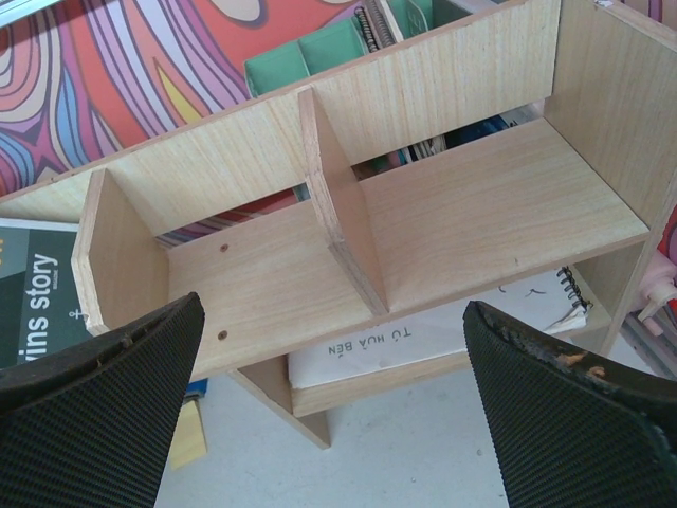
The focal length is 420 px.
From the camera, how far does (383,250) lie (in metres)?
0.336

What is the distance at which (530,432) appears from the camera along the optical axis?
0.326 ft

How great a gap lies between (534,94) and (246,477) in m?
0.514

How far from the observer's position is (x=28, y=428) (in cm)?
6.7

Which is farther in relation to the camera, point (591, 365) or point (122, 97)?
point (122, 97)

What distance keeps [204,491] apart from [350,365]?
0.273 metres

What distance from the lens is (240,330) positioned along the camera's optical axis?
1.080 feet

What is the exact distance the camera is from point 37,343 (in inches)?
10.98

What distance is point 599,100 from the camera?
287mm

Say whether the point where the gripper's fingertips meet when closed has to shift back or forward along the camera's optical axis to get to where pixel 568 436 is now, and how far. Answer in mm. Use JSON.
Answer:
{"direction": "back", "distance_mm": 67}

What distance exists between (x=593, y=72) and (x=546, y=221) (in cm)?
10.5

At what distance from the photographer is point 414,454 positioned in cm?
47.1

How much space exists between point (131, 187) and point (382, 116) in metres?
0.212

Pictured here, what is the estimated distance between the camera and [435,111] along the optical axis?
338 mm

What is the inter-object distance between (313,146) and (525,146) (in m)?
0.203

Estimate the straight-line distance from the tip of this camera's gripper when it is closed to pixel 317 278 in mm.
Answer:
188

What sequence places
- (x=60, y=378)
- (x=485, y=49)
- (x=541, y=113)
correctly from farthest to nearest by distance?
(x=541, y=113), (x=485, y=49), (x=60, y=378)

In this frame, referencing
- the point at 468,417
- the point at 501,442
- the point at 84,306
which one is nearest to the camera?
the point at 501,442

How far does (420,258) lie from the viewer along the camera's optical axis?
320 millimetres

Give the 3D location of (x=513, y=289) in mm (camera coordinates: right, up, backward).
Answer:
(168, -29, -397)

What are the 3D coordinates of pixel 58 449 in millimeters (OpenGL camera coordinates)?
(-50, -34, -75)

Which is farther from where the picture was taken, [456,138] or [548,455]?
[456,138]

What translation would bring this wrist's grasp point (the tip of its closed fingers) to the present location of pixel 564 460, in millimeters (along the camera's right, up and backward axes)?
(48, -24, 65)

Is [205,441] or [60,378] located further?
[205,441]

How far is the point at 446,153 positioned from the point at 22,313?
1.165 ft

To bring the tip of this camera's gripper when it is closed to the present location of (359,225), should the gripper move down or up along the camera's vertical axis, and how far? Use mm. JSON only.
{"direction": "up", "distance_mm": 41}

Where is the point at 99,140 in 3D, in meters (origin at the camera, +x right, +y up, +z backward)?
(-0.360, 0.180, -0.631)
